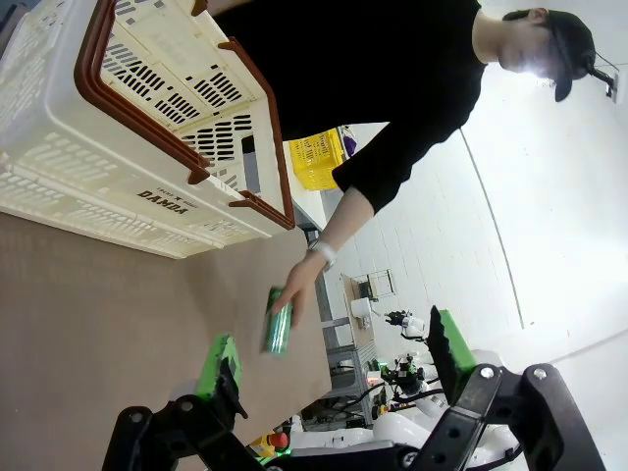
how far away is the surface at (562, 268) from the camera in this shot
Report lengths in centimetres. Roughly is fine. about 389 centimetres
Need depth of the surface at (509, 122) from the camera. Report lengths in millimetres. about 4338 millimetres
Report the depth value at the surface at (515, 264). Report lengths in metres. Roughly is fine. about 4.10 metres
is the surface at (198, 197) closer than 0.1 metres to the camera no
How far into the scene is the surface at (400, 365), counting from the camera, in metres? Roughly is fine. about 1.22 metres
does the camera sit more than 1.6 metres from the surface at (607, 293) yes
